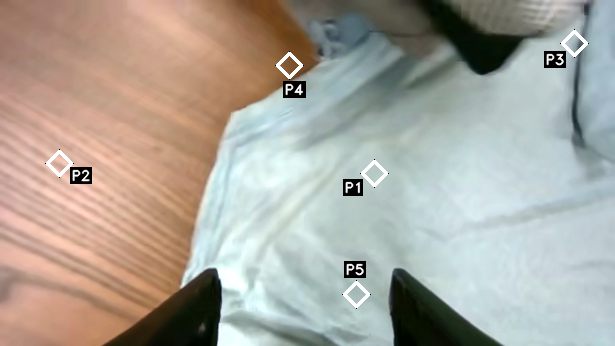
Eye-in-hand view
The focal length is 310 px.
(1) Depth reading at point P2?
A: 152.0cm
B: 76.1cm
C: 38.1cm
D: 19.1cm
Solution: D
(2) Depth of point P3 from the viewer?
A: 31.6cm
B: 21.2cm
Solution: B
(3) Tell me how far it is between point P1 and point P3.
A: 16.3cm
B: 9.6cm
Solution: A
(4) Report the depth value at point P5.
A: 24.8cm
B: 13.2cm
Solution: A
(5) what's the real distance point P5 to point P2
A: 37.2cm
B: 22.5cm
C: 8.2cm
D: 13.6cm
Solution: B
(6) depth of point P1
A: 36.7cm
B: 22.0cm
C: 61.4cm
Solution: B
